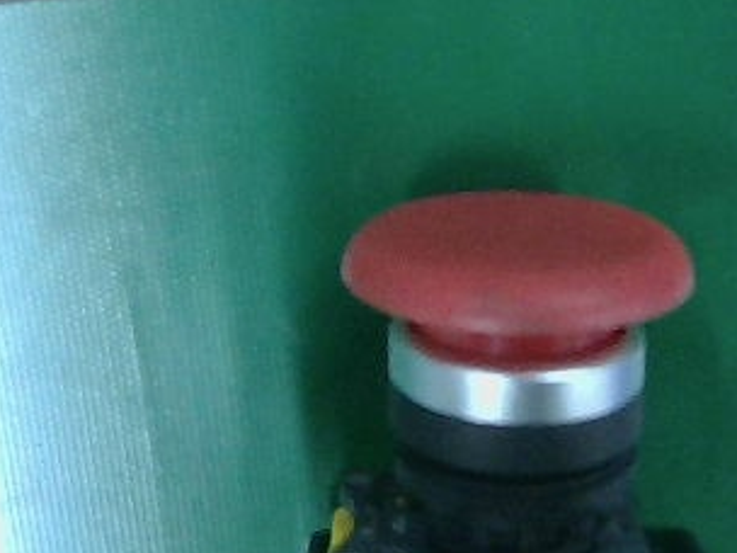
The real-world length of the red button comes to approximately 40 mm.
